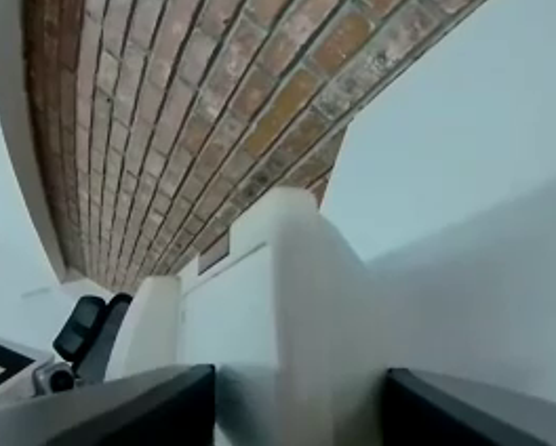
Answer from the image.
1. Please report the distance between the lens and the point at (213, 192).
It's 81.0 centimetres away.
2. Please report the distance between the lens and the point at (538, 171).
It's 14.5 centimetres away.
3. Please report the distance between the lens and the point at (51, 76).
It's 68.4 centimetres away.
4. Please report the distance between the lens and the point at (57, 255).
It's 176.4 centimetres away.
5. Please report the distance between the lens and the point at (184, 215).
It's 95.5 centimetres away.
